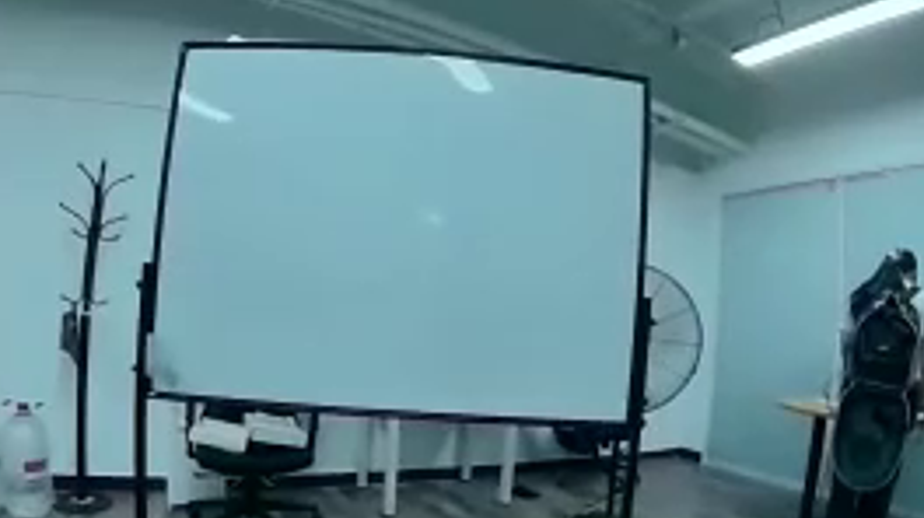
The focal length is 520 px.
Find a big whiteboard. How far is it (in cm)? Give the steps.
Location: (397, 250)
Endpoints: (159, 219), (642, 246)
Size in the image = sqrt((642 - 159)^2 + (246 - 219)^2) = 484 px
Actual size ≈ 117.7 cm
Distance from the camera = focal length * actual size / size in the image = 520 * 117.7 / 484 = 126.5 cm
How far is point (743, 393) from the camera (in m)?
3.985
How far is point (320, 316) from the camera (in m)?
1.201
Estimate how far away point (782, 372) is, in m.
3.682
